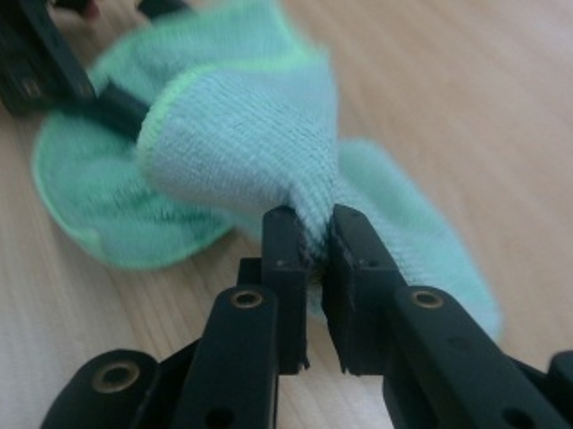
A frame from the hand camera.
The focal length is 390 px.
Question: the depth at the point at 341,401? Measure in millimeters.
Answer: ~159 mm

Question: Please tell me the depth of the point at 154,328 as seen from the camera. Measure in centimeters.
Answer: ~16.9 cm

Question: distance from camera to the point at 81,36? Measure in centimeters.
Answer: ~25.7 cm

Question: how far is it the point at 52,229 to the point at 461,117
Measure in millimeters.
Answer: ~236 mm

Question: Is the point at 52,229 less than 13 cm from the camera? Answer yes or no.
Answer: No

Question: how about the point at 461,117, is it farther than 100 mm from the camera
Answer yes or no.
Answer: Yes

